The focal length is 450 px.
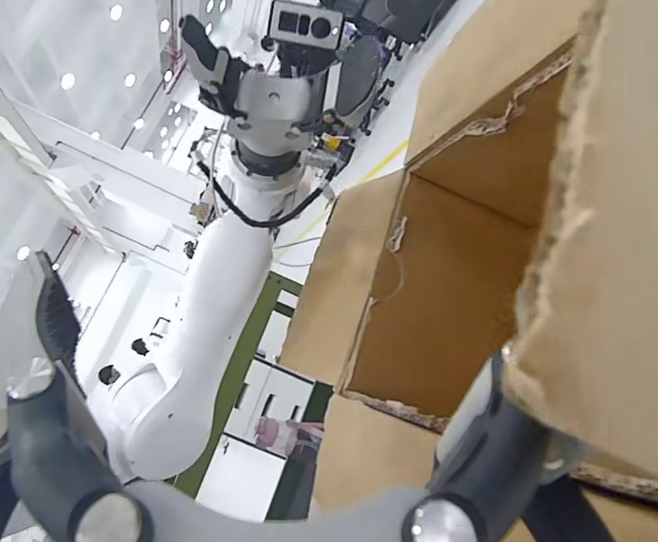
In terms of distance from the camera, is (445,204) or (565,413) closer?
(565,413)

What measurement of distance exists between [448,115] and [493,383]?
35.3cm

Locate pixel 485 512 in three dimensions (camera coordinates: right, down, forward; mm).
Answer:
(22, 34, 67)

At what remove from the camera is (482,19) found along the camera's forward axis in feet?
1.210

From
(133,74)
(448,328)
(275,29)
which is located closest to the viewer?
(275,29)

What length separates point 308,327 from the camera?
0.521m

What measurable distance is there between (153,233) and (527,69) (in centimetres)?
737.6

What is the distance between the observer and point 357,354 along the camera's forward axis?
404mm

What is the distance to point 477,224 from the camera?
47.0cm

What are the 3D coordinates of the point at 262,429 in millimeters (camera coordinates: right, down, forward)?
(-172, 386, 1127)

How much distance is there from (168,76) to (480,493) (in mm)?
8322

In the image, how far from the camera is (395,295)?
1.399 ft

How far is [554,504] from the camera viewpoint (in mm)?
89

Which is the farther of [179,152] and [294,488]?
[179,152]

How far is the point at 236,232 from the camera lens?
445 mm

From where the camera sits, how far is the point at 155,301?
7.077 m

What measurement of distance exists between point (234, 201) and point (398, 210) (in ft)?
0.534

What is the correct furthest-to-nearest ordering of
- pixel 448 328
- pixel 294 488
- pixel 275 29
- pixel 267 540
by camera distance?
pixel 294 488 → pixel 448 328 → pixel 275 29 → pixel 267 540

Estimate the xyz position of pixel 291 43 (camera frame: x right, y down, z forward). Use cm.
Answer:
(-3.5, -19.9, 36.6)

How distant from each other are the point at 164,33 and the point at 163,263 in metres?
3.932

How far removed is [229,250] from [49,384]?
0.380 m

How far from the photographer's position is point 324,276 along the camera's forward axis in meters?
0.537

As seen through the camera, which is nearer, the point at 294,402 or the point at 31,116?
the point at 294,402
